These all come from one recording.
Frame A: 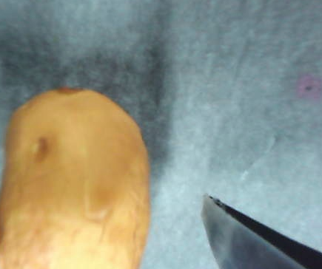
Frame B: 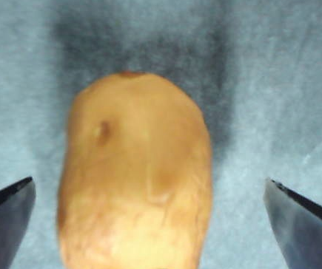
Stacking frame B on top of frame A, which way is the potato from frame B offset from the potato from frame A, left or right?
right
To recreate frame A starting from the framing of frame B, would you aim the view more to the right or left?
right
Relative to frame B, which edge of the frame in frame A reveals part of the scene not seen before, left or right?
right
